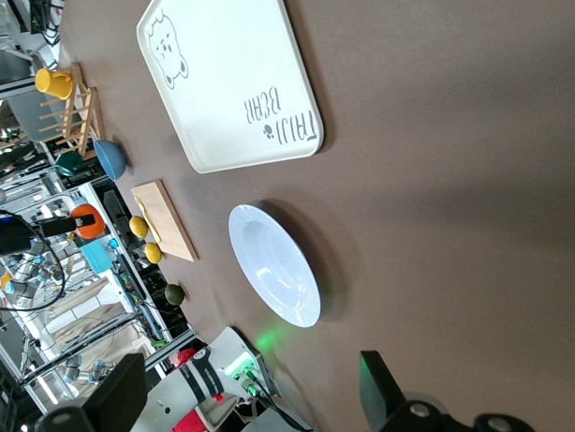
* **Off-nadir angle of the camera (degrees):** 60
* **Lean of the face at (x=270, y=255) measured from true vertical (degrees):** 83
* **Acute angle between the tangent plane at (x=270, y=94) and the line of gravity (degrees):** 90
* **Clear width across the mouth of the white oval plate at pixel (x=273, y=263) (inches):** 8
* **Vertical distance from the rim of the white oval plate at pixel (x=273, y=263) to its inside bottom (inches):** 1
